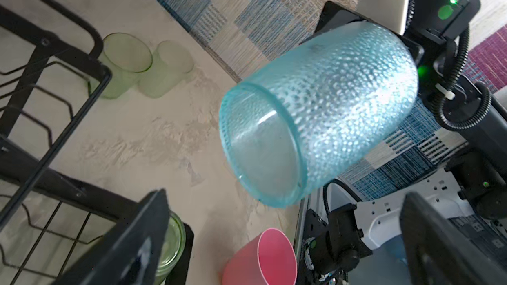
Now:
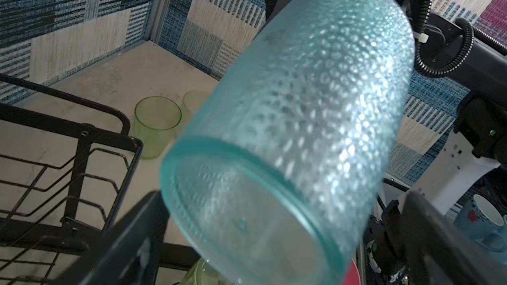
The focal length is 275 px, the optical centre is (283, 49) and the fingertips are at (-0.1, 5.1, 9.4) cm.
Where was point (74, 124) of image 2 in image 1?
[35, 28]
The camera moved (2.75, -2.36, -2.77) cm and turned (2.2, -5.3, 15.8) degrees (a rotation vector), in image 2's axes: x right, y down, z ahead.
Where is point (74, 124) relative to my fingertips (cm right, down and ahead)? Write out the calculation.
Same point in image 1: (35, 28)
Lens distortion: small, but non-square pixels can throw off triangulation
Estimated depth: about 26.2 cm
Right of the camera: about -19.9 cm
Down from the camera: about 6.7 cm
From the fingertips = (right, down, depth) - fingertips = (-19.9, 6.7, 26.2) - (-0.1, 5.1, 9.4) = (-19.8, 1.6, 16.8) cm
Between the fingers? no
